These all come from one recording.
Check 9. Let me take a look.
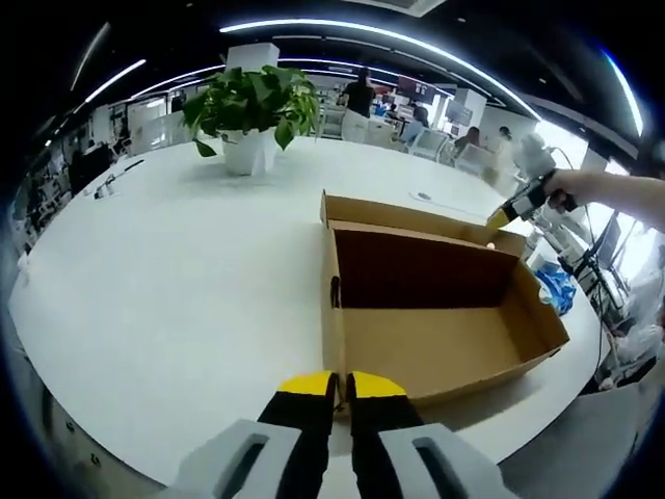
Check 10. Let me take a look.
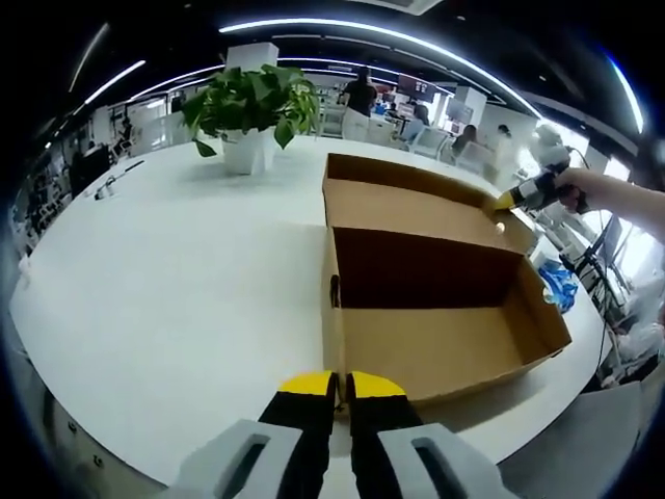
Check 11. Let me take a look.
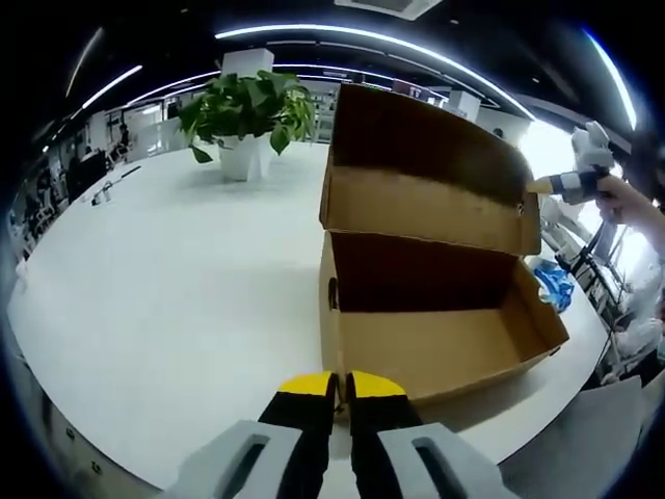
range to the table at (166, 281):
23.4 cm
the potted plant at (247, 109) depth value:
32.9 cm
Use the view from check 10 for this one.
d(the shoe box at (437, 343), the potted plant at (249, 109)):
52.0 cm
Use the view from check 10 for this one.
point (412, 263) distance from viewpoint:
21.8 cm
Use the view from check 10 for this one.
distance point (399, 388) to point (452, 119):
393.3 cm
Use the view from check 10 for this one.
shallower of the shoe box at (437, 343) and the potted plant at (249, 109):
the shoe box
